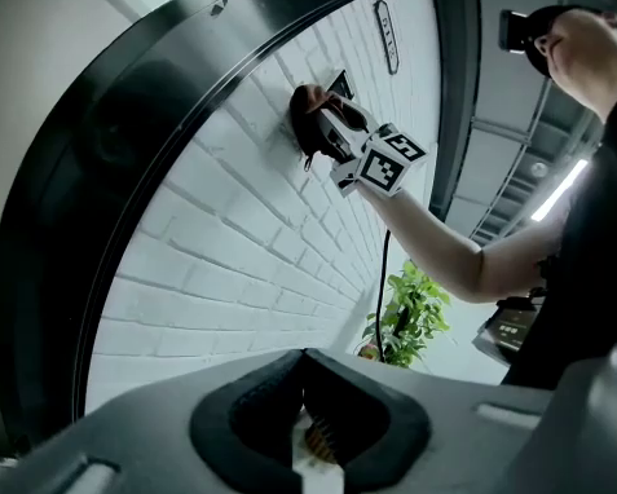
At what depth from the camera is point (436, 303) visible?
123.9 centimetres

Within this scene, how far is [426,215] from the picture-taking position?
0.302 metres

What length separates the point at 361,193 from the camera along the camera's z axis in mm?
351

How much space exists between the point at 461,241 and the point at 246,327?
1.529 ft

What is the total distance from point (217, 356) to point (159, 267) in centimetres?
25.1

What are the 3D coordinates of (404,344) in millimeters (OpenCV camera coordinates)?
(610, 612, 1080)

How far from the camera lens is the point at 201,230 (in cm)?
25.9

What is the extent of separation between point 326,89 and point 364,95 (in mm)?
207

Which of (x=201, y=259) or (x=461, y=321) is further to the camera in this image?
(x=461, y=321)

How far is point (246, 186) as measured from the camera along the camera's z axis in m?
0.296

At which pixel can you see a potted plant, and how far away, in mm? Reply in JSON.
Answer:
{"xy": [408, 312], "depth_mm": 1303}

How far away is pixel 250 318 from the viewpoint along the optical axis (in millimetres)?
411

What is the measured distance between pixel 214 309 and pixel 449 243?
42.9cm

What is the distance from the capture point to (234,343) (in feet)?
1.290

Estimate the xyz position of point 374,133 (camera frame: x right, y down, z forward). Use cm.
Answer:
(9.9, -17.1, 26.6)

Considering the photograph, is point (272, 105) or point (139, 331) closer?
point (139, 331)

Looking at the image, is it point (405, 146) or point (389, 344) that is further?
point (389, 344)

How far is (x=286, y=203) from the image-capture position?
0.383 m
